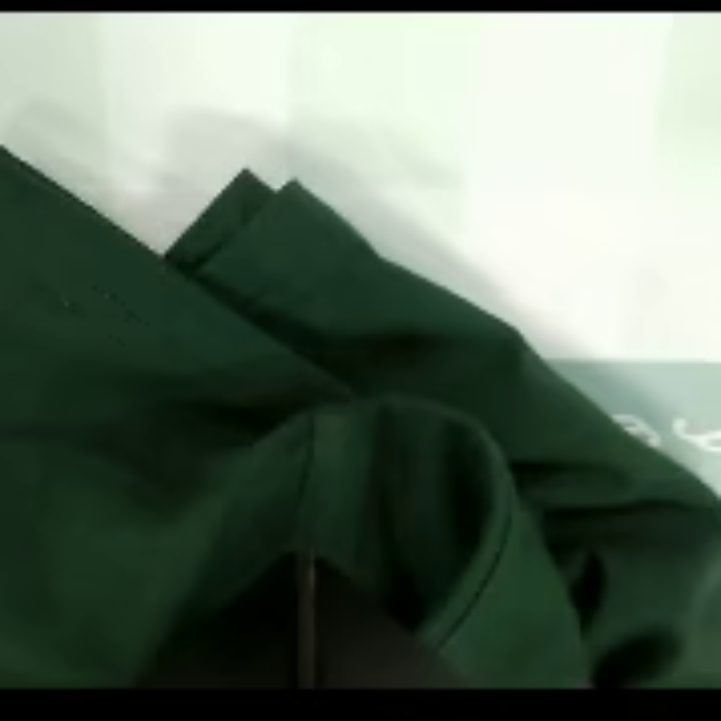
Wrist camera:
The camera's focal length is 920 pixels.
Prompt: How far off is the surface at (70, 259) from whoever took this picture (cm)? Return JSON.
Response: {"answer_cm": 21.0}

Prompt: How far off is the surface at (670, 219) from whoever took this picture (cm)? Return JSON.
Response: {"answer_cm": 23.4}

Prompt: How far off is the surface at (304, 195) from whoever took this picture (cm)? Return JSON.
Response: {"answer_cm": 22.3}

